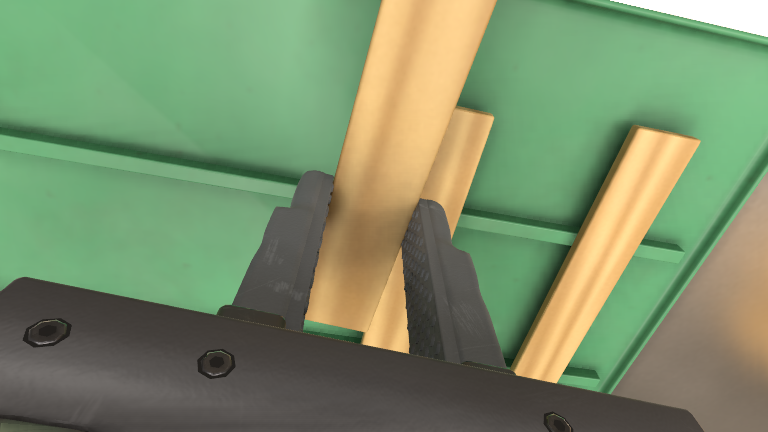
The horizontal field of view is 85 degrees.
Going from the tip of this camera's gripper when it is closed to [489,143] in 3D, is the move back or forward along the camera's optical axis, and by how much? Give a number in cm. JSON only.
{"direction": "forward", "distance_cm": 4.5}

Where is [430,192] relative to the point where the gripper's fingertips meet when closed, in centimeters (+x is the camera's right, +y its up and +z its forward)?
(2.7, 0.8, 4.2)

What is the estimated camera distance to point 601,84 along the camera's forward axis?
7.25 inches

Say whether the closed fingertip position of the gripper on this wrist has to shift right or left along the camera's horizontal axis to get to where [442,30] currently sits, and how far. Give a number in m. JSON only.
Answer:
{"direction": "right", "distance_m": 0.022}

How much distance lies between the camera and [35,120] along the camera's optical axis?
0.191 m

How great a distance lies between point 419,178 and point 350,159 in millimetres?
24

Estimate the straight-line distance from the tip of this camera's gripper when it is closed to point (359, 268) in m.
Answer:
0.024

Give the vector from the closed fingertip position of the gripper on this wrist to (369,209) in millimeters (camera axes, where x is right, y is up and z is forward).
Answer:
(0, 0, -6)

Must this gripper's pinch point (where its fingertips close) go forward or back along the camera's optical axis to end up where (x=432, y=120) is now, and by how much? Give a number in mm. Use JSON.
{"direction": "back", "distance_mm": 22}

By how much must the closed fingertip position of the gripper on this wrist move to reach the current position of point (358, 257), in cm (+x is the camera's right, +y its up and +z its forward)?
(-0.4, -1.8, 0.4)

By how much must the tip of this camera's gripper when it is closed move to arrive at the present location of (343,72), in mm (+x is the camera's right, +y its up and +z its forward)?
(-12, 59, 29)

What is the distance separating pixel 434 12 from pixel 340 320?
118mm

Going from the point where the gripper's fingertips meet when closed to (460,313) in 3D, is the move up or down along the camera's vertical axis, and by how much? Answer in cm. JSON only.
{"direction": "down", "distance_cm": 2.5}

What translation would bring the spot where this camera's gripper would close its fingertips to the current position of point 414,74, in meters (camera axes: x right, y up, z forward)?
(0.014, 0.039, -0.029)

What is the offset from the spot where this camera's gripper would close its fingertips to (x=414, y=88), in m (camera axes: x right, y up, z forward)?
(0.014, 0.036, -0.027)

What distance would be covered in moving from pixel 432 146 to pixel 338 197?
0.118 feet

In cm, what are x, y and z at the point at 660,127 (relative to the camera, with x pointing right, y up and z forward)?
(12.7, 4.1, 19.4)

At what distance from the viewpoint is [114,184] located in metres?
0.207

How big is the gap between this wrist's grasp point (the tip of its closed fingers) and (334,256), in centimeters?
2.2

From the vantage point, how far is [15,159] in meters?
0.200
